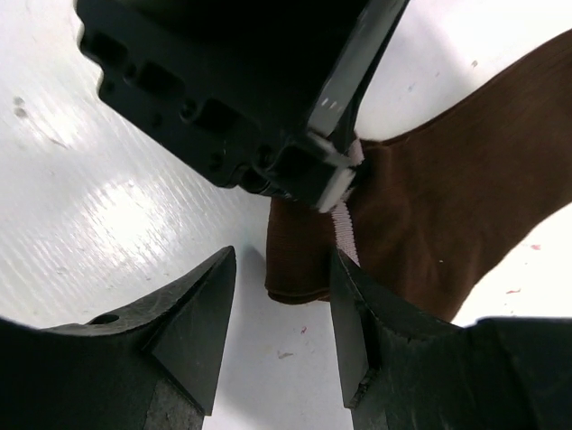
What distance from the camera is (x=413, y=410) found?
5.3 cm

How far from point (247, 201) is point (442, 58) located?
0.128m

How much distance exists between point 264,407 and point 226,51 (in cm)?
16.0

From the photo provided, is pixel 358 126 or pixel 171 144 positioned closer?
pixel 171 144

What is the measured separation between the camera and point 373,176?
0.545 feet

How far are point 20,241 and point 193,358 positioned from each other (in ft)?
0.386

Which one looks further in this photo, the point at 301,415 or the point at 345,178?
the point at 301,415

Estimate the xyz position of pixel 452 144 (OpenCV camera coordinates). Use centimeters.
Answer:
(8.5, -3.6, 17.9)

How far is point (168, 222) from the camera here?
0.165 metres

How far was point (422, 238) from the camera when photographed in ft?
0.563

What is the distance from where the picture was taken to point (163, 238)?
0.165 metres

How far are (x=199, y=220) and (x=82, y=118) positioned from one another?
0.231 ft

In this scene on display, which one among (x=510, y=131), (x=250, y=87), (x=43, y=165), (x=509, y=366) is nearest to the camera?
(x=509, y=366)

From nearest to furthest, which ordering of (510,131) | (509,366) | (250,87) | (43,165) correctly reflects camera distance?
(509,366)
(250,87)
(43,165)
(510,131)

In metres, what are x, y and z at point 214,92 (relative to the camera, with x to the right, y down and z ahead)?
(-0.013, -0.023, 0.065)

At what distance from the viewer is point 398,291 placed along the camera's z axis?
0.538ft

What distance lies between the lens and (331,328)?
173 millimetres

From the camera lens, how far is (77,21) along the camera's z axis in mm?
163

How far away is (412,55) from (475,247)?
104mm

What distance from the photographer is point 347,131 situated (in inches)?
5.33

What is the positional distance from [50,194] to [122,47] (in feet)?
0.346

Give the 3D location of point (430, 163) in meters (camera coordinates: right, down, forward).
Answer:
(0.073, -0.026, 0.177)
